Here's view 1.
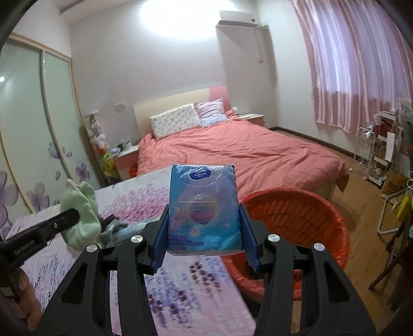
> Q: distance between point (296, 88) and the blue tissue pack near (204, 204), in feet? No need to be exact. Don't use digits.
ten feet
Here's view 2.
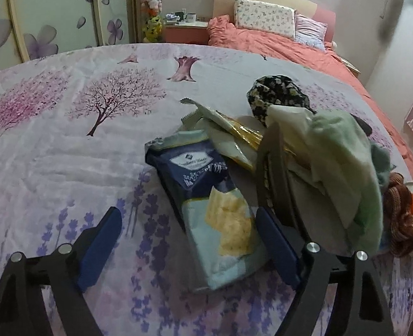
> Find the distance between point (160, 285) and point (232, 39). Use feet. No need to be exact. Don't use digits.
five feet
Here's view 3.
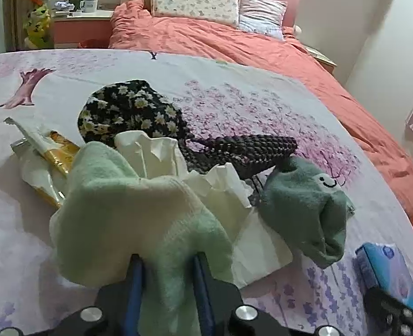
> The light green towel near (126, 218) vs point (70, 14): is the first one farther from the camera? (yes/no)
no
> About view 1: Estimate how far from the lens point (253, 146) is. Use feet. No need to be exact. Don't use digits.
four feet
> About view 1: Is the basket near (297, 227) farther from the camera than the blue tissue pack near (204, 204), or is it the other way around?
the basket
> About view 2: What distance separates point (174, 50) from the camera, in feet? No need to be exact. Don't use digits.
one foot
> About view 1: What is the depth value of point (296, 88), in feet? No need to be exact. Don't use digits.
seven feet
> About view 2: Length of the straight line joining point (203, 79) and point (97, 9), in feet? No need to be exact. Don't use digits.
five feet
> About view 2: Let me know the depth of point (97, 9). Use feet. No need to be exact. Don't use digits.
three feet
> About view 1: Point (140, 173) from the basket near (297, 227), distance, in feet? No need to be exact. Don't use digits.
four feet
